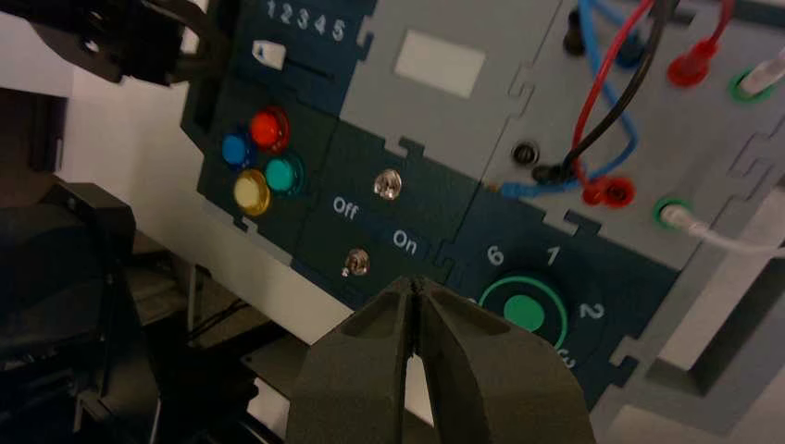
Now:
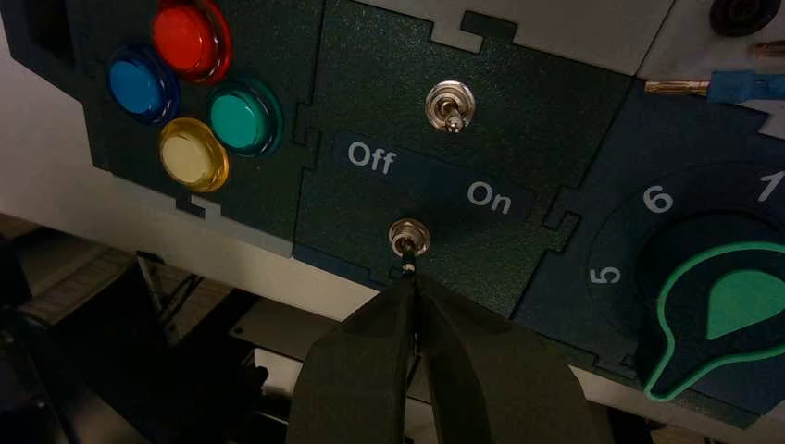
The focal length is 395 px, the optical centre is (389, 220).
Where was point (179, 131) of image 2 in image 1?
[248, 176]
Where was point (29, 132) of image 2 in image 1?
[161, 172]
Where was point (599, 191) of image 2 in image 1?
[464, 246]
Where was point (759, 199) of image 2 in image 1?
[549, 263]
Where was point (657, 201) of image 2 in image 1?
[495, 256]
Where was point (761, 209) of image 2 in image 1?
[551, 269]
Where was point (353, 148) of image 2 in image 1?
[336, 200]
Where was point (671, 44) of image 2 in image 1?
[496, 167]
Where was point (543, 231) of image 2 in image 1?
[434, 268]
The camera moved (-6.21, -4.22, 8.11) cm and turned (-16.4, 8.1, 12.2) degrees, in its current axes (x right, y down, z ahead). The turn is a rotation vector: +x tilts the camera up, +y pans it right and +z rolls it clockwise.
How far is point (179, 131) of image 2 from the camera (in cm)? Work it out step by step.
In image 1: (248, 176)
Lens distortion: small
Without the rotation = (248, 176) rotated by (16.4, -8.1, -12.2) degrees = (149, 91)
Shift in y = 91 - 131 = -40 px
Pixels from centre = 91 - 220 = -129 px
Depth = (focal length · move down - pixels from centre · move ahead) / shift = (395 · (-4.22) - (-129) · 8.11) / (-40) = (-1666.9 - (-1046.19)) / (-40) = -620.71 / (-40) = 15.5 cm
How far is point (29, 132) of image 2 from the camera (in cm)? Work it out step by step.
In image 1: (161, 172)
Lens distortion: small
Without the rotation = (161, 172) rotated by (16.4, -8.1, -12.2) degrees = (41, 106)
Shift in y = 106 - 132 = -26 px
Pixels from centre = 106 - 220 = -114 px
Depth = (focal length · move down - pixels from centre · move ahead) / shift = (395 · (-4.22) - (-114) · 8.11) / (-26) = (-1666.9 - (-924.54)) / (-26) = -742.36 / (-26) = 28.6 cm
